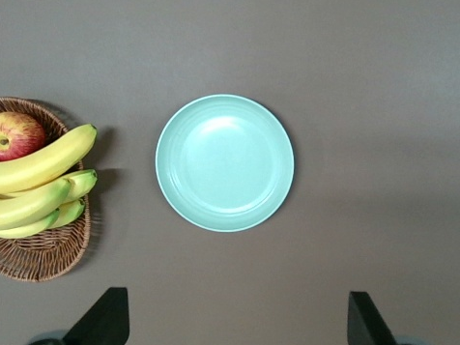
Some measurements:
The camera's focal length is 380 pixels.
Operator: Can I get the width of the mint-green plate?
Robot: approximately 200 millimetres
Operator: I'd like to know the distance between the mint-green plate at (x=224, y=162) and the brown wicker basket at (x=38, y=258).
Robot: approximately 335 millimetres
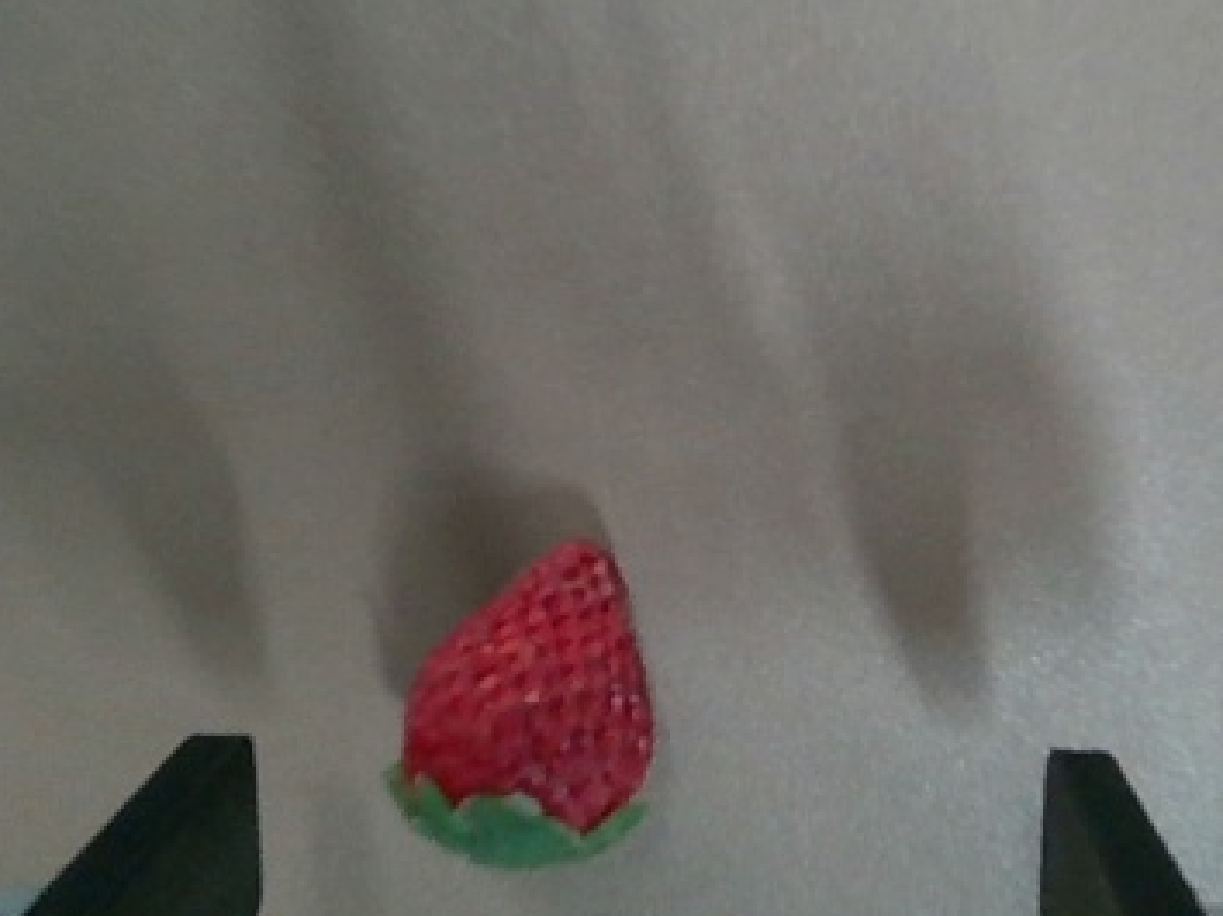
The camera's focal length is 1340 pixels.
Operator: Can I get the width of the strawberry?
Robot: approximately 29 millimetres
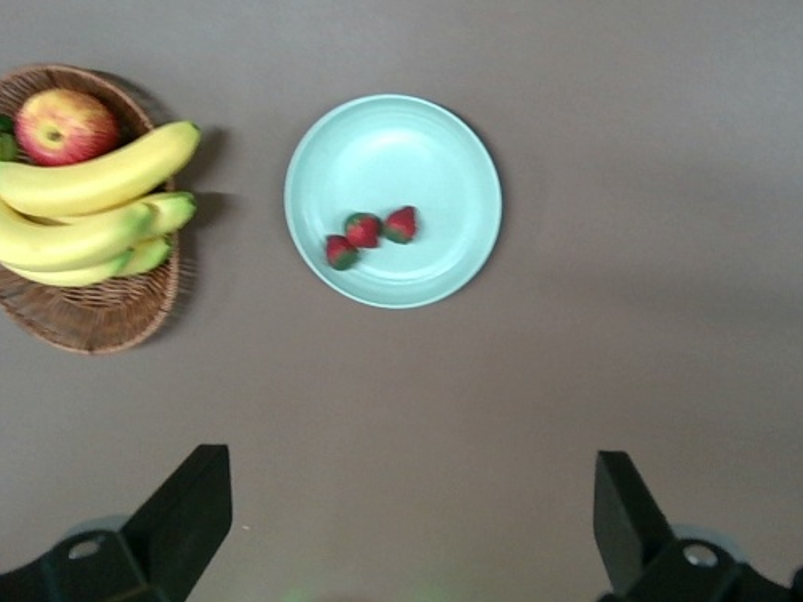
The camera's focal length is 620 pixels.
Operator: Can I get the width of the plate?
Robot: approximately 204 millimetres
